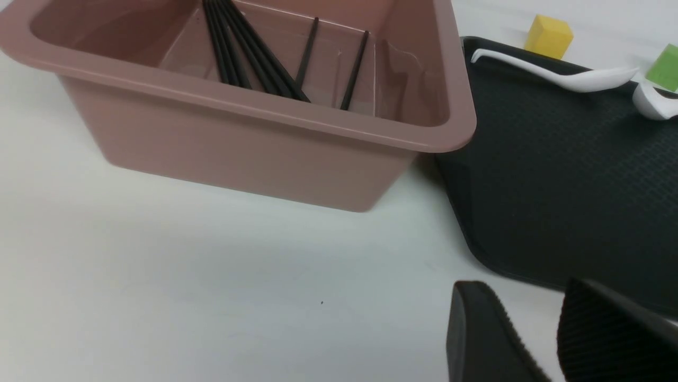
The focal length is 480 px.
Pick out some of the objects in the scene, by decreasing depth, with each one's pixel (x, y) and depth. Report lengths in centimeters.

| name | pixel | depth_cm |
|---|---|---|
| yellow block | [549, 36] | 48.9 |
| white plastic spoon | [594, 80] | 45.0 |
| white plastic spoon | [649, 102] | 43.1 |
| black chopstick | [301, 74] | 38.4 |
| brown plastic bin | [386, 83] | 38.1 |
| black chopstick | [220, 51] | 37.1 |
| black chopstick | [268, 71] | 37.1 |
| black chopstick | [345, 104] | 36.7 |
| black chopstick | [295, 90] | 35.9 |
| black chopstick | [268, 87] | 35.7 |
| black chopstick | [241, 78] | 35.2 |
| black tray | [553, 184] | 34.5 |

